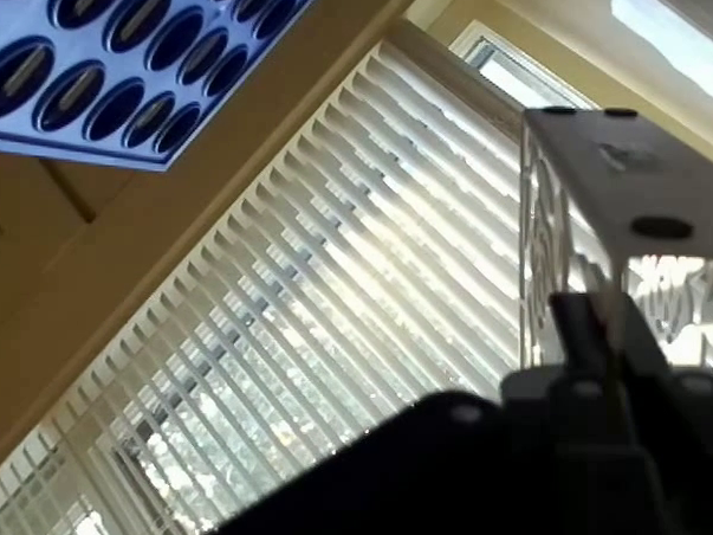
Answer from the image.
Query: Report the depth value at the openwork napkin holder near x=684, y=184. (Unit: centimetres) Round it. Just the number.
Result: 17
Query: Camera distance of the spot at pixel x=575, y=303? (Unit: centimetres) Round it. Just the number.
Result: 16
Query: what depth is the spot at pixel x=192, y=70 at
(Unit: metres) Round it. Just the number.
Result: 0.32
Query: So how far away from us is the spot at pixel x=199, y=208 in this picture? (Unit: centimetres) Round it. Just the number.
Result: 85
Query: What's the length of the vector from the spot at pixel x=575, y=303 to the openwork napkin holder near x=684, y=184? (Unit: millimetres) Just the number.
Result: 39
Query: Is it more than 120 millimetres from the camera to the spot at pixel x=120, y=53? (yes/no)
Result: Yes.
